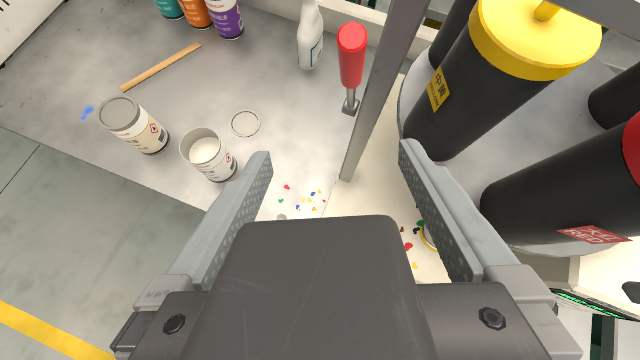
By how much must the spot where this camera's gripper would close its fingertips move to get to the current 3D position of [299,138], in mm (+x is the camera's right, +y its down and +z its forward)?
(-65, -98, 549)

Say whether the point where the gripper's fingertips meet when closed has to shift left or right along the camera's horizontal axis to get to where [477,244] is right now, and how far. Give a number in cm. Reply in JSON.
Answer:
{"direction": "right", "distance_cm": 4.0}

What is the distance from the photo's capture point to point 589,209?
251mm

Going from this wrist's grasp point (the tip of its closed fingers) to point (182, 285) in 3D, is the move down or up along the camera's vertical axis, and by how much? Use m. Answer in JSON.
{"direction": "down", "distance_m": 0.046}

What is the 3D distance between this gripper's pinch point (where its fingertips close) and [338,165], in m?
0.529

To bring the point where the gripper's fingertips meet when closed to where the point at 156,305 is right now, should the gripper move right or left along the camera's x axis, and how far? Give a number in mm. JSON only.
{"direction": "left", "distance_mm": 54}

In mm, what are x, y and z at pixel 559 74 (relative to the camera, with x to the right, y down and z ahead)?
(209, -92, 229)

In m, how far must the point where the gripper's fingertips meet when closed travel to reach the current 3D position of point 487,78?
0.196

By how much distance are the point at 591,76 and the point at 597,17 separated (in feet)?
1.569

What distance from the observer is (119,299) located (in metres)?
1.356

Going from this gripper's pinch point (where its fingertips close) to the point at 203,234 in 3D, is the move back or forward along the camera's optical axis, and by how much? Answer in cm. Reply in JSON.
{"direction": "back", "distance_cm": 6.7}

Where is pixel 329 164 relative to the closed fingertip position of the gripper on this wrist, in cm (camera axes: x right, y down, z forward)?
(1.7, -2.6, 52.8)

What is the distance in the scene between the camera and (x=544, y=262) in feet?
1.535

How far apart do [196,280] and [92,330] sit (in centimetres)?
179.4

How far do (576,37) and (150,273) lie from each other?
5.701ft

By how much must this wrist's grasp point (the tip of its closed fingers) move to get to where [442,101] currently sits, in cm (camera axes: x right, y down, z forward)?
(13.7, -7.9, 14.5)

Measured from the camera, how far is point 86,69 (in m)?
0.767

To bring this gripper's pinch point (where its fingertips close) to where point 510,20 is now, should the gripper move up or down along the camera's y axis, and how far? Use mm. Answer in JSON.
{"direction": "up", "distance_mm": 126}

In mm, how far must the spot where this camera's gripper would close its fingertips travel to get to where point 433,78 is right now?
234

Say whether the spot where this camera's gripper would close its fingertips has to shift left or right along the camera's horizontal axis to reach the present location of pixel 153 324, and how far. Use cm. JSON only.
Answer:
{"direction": "left", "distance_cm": 4.6}
